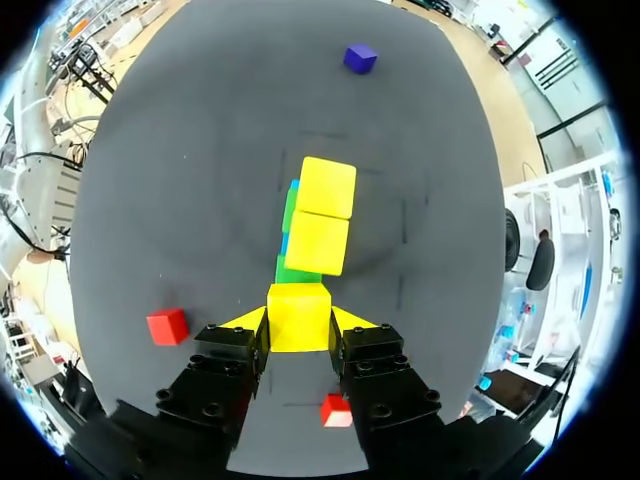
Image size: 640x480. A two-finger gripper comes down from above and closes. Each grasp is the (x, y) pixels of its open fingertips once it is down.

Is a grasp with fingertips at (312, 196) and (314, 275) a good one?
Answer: No

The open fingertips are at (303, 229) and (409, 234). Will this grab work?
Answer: No

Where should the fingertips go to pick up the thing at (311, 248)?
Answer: [[276, 214], [354, 229]]

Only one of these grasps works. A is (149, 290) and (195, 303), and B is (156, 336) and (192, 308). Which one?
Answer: B

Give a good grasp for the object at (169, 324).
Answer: [[150, 309], [195, 323]]

